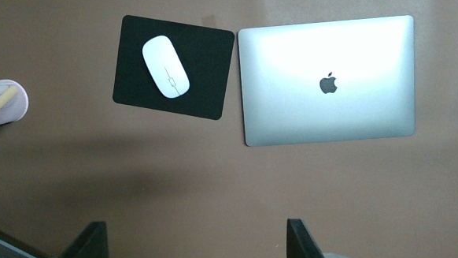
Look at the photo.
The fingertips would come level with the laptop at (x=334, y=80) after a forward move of 382 millimeters.
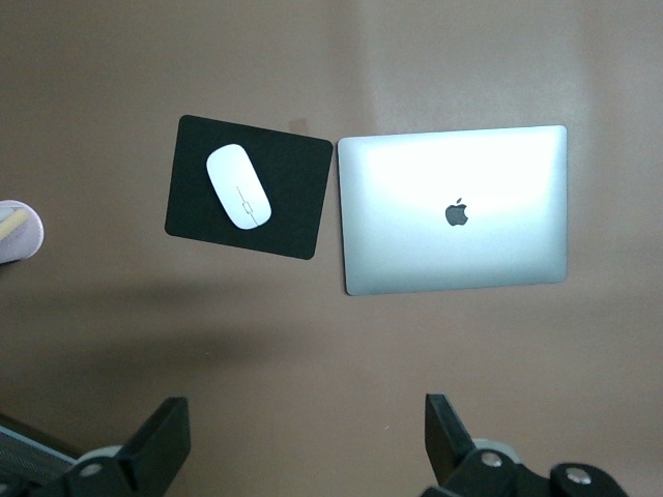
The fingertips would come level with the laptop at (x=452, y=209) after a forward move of 380 millimeters.
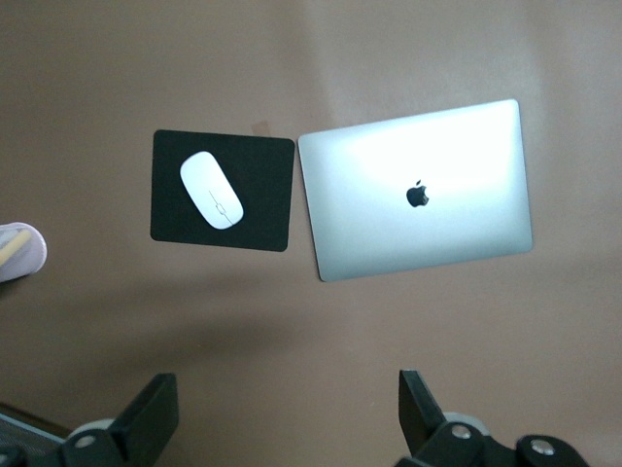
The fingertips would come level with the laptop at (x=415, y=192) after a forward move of 370 millimeters.
